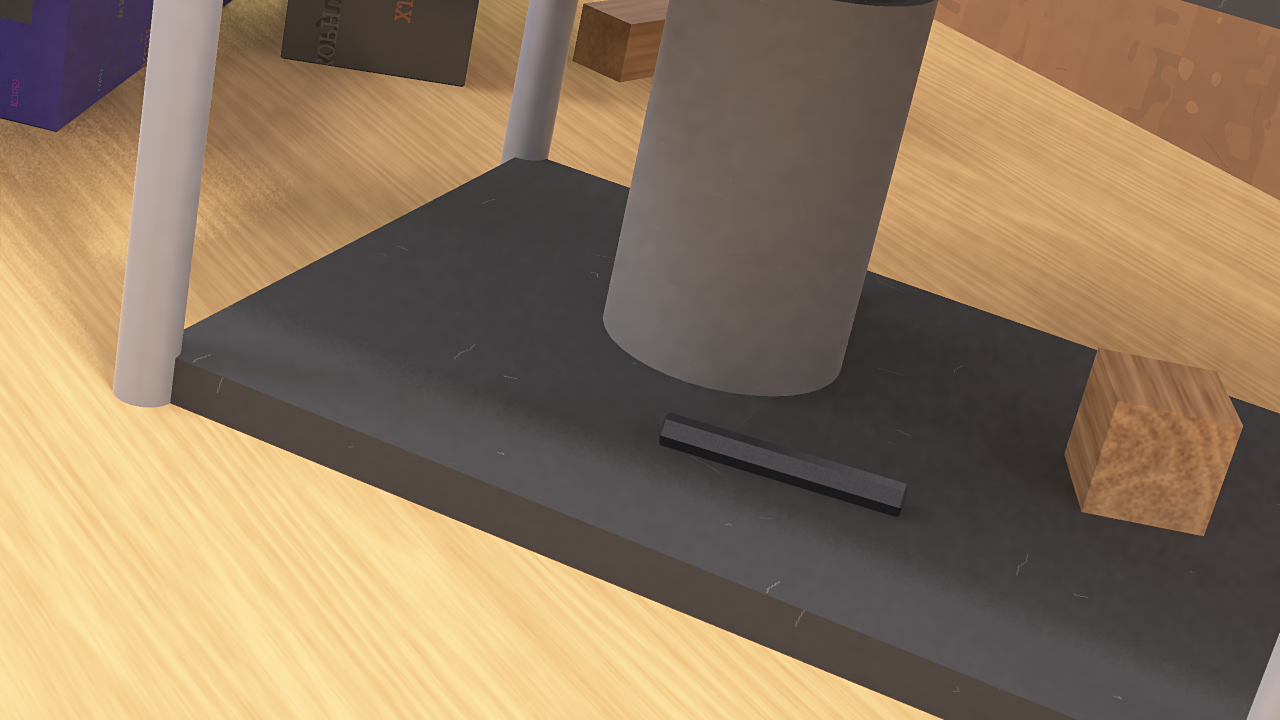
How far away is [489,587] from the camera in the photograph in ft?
1.638

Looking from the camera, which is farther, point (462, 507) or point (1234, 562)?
point (1234, 562)

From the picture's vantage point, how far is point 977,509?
55.6cm

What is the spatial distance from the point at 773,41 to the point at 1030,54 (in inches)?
23.70

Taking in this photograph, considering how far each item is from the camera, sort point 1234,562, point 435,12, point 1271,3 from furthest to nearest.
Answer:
point 435,12 > point 1234,562 > point 1271,3

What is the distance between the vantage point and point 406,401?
547mm

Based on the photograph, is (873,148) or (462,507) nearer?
(462,507)

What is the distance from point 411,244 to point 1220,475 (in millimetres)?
243

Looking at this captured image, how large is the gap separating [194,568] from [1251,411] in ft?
1.098

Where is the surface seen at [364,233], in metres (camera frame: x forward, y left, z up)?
(0.673, 0.087, 0.040)

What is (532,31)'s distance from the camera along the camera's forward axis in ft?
2.320

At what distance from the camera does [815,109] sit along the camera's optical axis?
0.556m

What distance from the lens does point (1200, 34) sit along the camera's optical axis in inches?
40.52

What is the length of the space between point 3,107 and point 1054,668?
0.397m

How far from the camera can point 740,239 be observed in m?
0.571

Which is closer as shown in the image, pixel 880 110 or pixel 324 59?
pixel 880 110

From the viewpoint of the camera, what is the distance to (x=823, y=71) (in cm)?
55.1

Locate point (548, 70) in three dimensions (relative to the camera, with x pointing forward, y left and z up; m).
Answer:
(0.711, 0.030, 0.096)

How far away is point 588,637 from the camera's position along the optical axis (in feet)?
1.602

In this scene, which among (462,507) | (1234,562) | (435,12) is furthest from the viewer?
(435,12)

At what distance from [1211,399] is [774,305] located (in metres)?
0.118

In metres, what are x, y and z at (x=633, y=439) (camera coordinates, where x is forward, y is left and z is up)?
(0.553, 0.002, -0.021)

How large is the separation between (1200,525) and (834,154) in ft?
0.453
